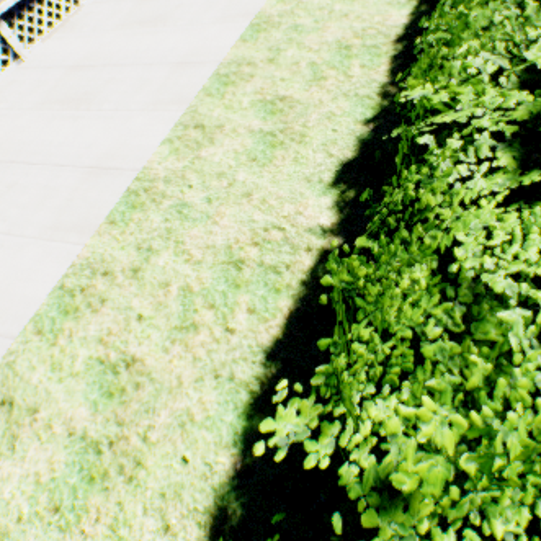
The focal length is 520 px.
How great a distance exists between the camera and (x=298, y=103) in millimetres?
7098

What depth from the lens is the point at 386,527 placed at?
2020 mm

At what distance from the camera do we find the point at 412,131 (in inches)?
121

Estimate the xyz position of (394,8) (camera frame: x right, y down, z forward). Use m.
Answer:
(2.01, -4.25, 7.70)

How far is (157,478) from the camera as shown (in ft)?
15.9

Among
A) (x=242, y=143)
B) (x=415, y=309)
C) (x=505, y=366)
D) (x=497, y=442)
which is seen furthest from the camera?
(x=242, y=143)

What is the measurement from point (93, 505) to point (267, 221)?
117 inches

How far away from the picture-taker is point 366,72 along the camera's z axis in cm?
698

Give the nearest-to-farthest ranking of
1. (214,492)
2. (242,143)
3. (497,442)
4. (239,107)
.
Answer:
(497,442) → (214,492) → (242,143) → (239,107)

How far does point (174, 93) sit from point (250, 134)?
6.72 feet

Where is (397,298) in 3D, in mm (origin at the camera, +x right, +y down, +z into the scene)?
(636, 121, 2569)

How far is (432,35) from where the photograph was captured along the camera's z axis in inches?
152

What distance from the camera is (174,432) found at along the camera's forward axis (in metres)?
5.01

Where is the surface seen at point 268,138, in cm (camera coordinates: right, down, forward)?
(0, -180, 687)

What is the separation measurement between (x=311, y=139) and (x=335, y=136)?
0.33 metres

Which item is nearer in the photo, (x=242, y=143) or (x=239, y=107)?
(x=242, y=143)

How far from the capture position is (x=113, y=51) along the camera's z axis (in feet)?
32.7

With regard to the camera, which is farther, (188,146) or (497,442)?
(188,146)

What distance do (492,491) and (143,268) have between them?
4965 millimetres

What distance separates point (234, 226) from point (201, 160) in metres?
1.42

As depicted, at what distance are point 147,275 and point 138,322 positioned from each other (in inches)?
23.2

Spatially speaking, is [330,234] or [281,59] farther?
[281,59]

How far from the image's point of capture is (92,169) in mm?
7811
